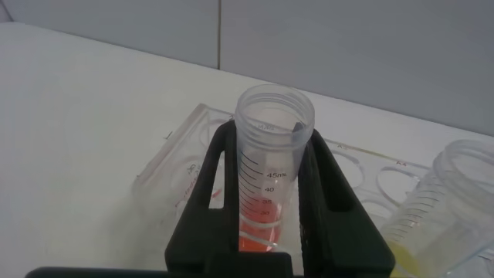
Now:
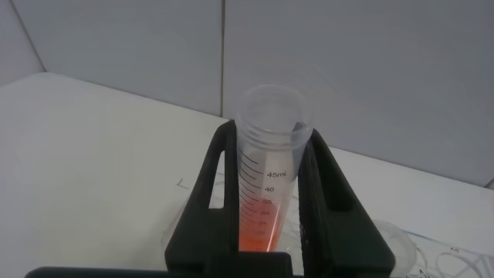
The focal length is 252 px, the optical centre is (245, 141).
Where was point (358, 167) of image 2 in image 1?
[380, 123]
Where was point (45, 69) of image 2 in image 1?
[12, 19]
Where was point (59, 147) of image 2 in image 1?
[23, 97]
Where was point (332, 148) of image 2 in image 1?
[348, 103]
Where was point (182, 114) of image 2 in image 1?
[174, 66]
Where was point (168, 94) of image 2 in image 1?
[157, 44]
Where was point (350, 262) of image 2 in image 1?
on the gripper
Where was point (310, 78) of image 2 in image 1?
[327, 12]
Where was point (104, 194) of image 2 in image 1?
[76, 147]
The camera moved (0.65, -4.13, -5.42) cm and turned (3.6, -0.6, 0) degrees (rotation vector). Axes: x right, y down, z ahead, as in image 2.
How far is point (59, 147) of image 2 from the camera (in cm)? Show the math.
Match in image 1: (23, 97)
Lens distortion: small
With the camera's turn undone = (23, 97) rotated by (-3.6, 0.6, 0) degrees = (30, 113)
Parallax in y = 113 − 147 = -34 px
Pixels from centre = 113 − 141 = -28 px
Depth = (focal length × move down − pixels from centre × move ahead) ÷ parallax = (252 × (-4.13) − (-28) × (-5.42)) ÷ (-34) = (-1040.76 − 151.76) ÷ (-34) = -1192.52 ÷ (-34) = 35.1 cm
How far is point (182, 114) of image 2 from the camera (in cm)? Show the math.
Match in image 1: (174, 66)
Lens distortion: small
With the camera's turn undone = (174, 66) rotated by (-3.6, 0.6, 0) degrees = (178, 83)
Parallax in y = 83 − 114 = -31 px
Pixels from centre = 83 − 141 = -58 px
Depth = (focal length × move down − pixels from centre × move ahead) ÷ parallax = (252 × (-4.13) − (-58) × (-5.42)) ÷ (-31) = (-1040.76 − 314.36) ÷ (-31) = -1355.12 ÷ (-31) = 43.7 cm
